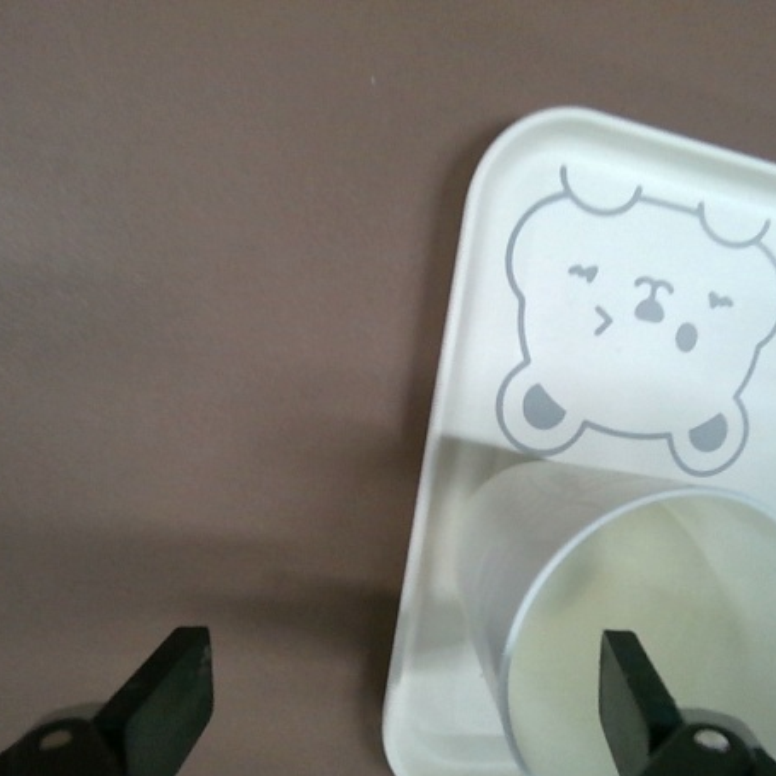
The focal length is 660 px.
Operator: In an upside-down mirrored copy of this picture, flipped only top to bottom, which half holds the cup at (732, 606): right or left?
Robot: right
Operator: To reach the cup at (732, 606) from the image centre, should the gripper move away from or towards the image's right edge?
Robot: towards
